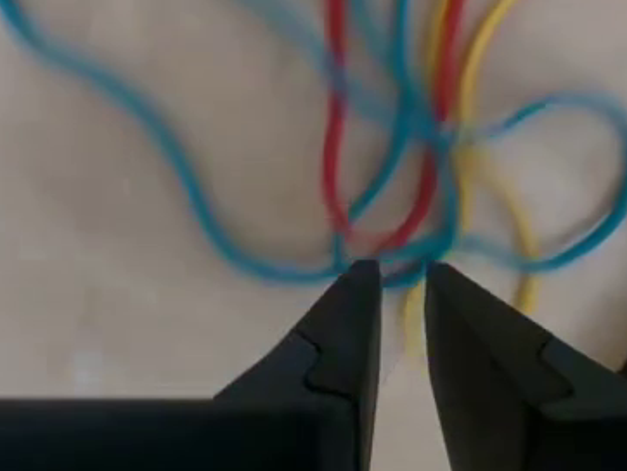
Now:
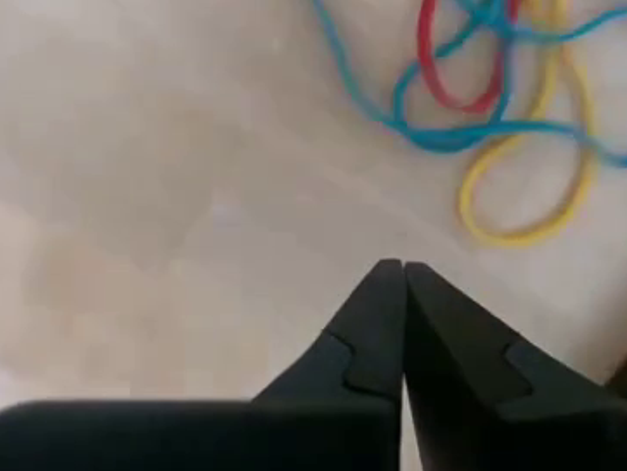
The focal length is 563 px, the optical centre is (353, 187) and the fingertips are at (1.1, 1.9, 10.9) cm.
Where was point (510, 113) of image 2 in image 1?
[437, 227]
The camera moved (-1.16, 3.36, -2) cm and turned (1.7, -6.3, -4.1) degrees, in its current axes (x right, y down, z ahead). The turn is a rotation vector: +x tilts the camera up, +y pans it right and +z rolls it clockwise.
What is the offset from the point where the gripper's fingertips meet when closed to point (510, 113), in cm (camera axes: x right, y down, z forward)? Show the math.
Same point in image 1: (437, 227)
Lens distortion: small
Without the rotation = (437, 227) rotated by (-1.7, 6.3, 4.1) degrees = (498, 253)
Parallax in y = 253 - 113 = 140 px
Pixels from centre = 253 - 187 = 66 px
Depth = (focal length × move down - pixels from centre × move ahead) / parallax = (563 × 3.36 - 66 × (-2)) / 140 = (1891.68 - (-132)) / 140 = 2023.68 / 140 = 14.5 cm
Right of the camera = (x - centre x) × depth / focal length = (510 - 353) × 14.5 / 563 = 4.0 cm
Down from the camera = (y - centre y) × depth / focal length = (113 - 187) × 14.5 / 563 = -1.9 cm
From the fingertips = (right, down, depth) - fingertips = (4.0, -1.9, 14.5) - (1.1, 1.9, 10.9) = (2.9, -3.8, 3.6) cm
Between the fingers? no
